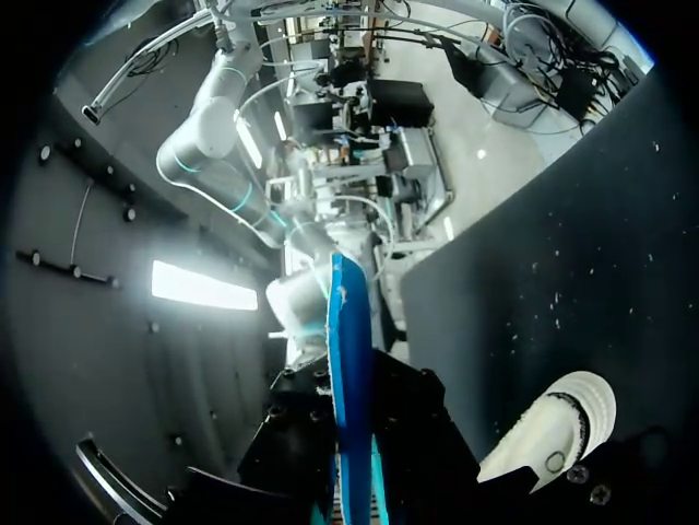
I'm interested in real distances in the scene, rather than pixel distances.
The distance of point <441, 111> from point <348, 71> is about 2.32 meters.
The front-to-back separation from point <448, 111> back to point <193, 399> is 0.85 meters.
Seen from the camera, point <348, 71> lies at a depth of 2.66 meters.
The range from the camera to point <220, 273> is 3.26 meters.
The nearer to the camera, of point <382, 88> and point <317, 331>, is point <317, 331>.
The distance between the lens and point <441, 111> is 1.47 meters.
Point <193, 399> and point <448, 111> sit about 4.33 meters from each other.
